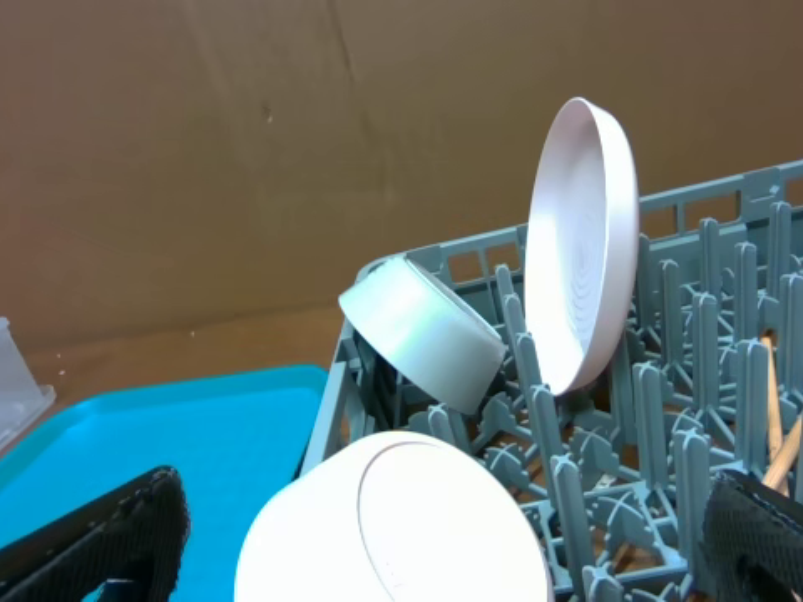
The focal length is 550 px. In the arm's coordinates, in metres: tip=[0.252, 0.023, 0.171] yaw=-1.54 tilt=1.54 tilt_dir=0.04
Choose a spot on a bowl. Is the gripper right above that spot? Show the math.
Bowl: at (398, 527)
Spot straight below the gripper: below the picture
Error right in the picture ≈ -0.032 m
Error up in the picture ≈ 0.059 m
Picture right, in the arm's axes = (cos(yaw), sin(yaw)) = (cos(-1.54), sin(-1.54)) = (0.031, -1.000)
Picture up, in the arm's axes = (-sin(yaw), cos(yaw)) = (1.000, 0.031)
Move = error right * picture right + error up * picture up = -0.032 * (0.031, -1.000) + 0.059 * (1.000, 0.031) = (0.058, 0.034) m
Goal = tip + move = (0.252, 0.023) + (0.058, 0.034) = (0.310, 0.057) m
Length of the move = sqrt(0.058^2 + 0.034^2) = 0.067 m
Lined up (within 0.02 m)? 0.067 >= 0.02, so no
